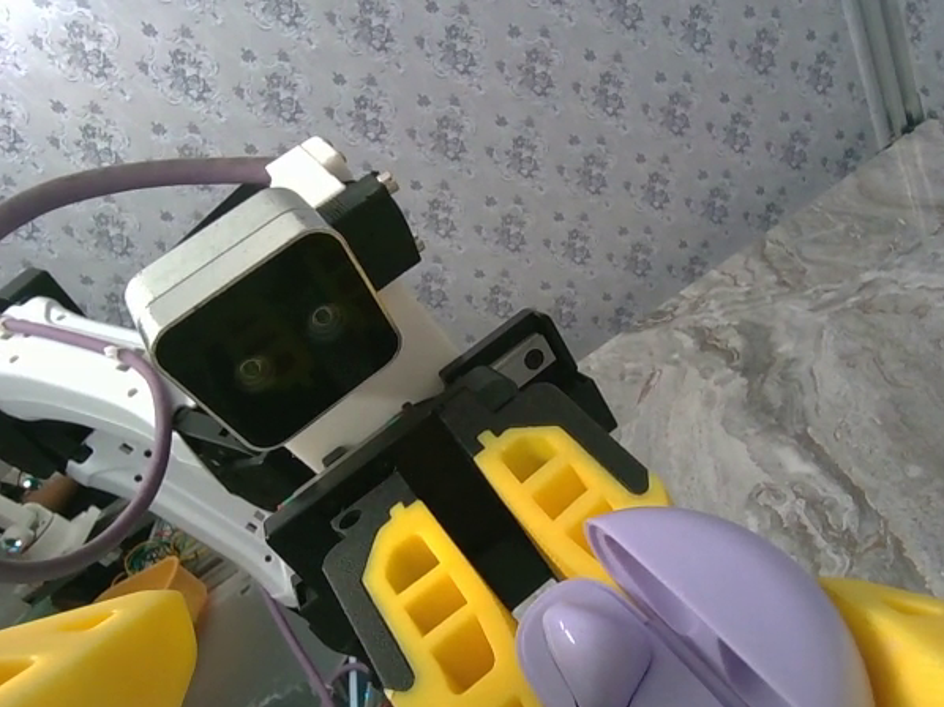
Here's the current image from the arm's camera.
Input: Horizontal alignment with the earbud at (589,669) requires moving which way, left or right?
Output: Right.
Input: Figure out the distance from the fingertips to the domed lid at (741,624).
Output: Roughly 0.035 meters.
